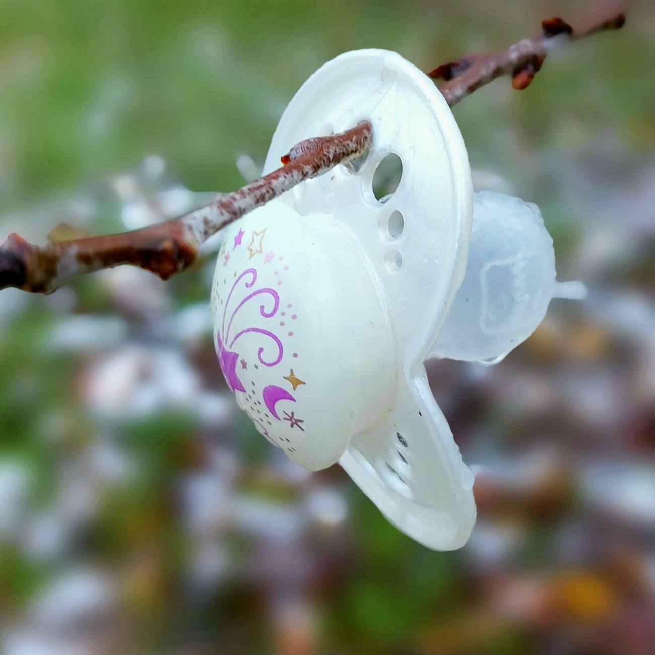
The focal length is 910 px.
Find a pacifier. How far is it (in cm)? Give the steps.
Location: (377, 293)
Edges: (377, 50), (380, 510)
Size in the image = sqrt((380 - 377)^2 + (510 - 50)^2) = 460 px
True size: about 4.6 cm
Depth = focal length * true size / size in the image = 910 * 4.6 / 460 = 9.1 cm
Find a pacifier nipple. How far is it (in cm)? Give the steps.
Location: (500, 281)
Edges: (475, 360), (524, 202)
Size in the image = sqrt((524 - 475)^2 + (360 - 202)^2) = 165 px
True size: about 1.8 cm
Depth = focal length * true size / size in the image = 910 * 1.8 / 165 = 9.9 cm
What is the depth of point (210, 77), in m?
0.138
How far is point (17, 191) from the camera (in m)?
0.135
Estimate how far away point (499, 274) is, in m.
0.098
